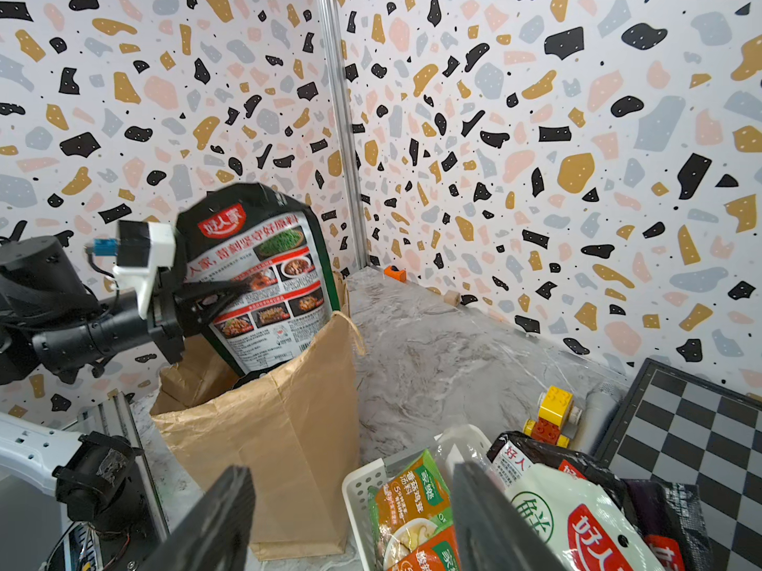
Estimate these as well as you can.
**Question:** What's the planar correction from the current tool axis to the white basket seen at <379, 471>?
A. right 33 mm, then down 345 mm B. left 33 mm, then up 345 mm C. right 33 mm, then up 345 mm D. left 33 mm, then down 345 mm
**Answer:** A. right 33 mm, then down 345 mm

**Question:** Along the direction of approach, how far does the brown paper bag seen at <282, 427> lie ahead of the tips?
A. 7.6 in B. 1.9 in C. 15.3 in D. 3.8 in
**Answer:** A. 7.6 in

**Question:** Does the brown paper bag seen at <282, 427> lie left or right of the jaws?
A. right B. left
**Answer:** B. left

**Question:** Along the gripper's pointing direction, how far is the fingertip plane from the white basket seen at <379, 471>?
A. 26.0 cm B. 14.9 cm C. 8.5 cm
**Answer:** A. 26.0 cm

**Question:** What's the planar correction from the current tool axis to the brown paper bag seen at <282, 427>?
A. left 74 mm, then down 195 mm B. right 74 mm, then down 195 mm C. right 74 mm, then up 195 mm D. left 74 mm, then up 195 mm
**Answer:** A. left 74 mm, then down 195 mm

